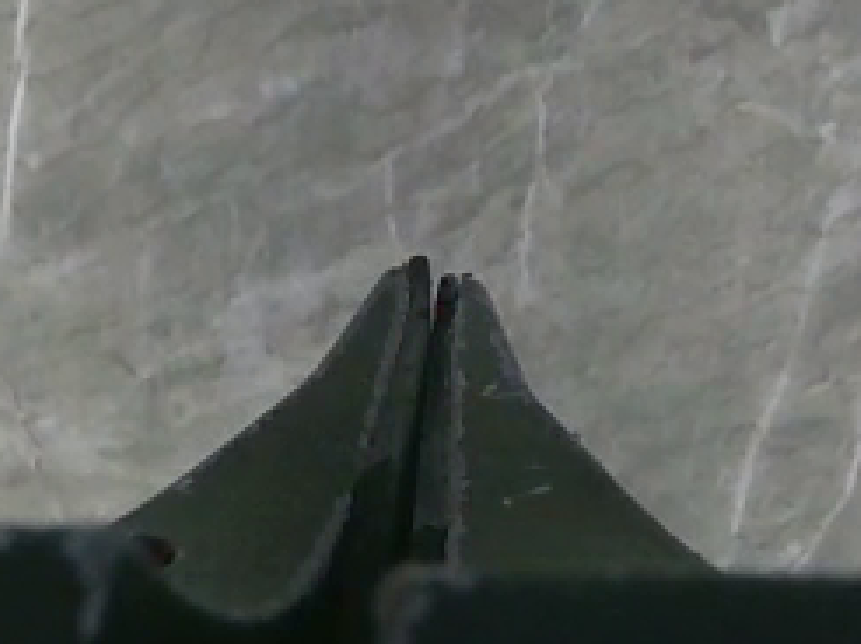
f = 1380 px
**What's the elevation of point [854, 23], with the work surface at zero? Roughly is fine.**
~0 cm

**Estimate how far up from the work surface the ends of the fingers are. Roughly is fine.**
~13 cm

